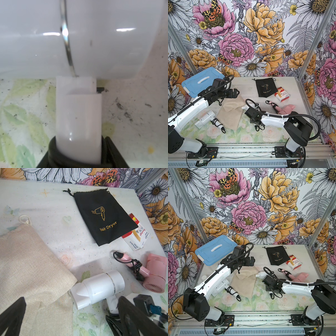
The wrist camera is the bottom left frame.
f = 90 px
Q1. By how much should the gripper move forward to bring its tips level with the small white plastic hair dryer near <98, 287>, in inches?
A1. 5.6in

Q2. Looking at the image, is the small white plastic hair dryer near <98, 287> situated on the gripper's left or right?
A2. Right

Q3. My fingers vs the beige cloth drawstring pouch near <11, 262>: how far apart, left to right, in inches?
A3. 7.1in left

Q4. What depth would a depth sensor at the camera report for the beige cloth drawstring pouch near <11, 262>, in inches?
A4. 10.8in

